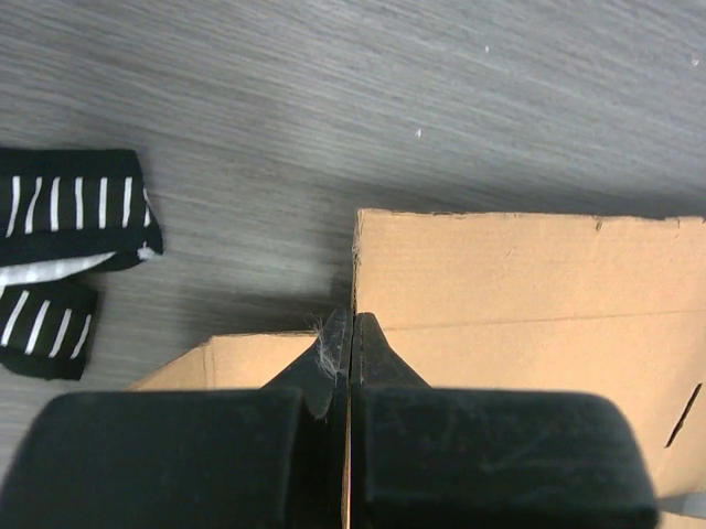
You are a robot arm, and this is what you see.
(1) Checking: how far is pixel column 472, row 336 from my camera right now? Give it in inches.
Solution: Its depth is about 9.2 in.
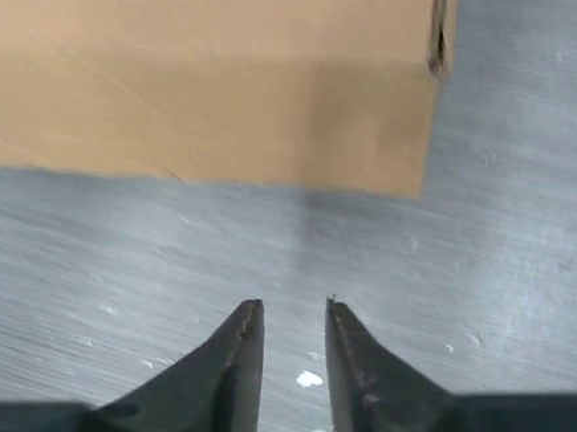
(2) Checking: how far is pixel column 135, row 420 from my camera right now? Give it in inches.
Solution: Its depth is about 2.6 in.
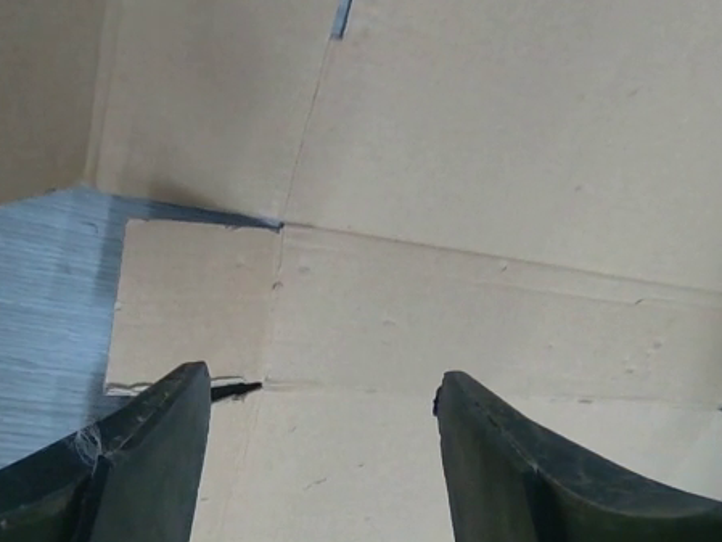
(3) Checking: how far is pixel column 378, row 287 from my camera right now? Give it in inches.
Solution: Its depth is about 9.4 in.
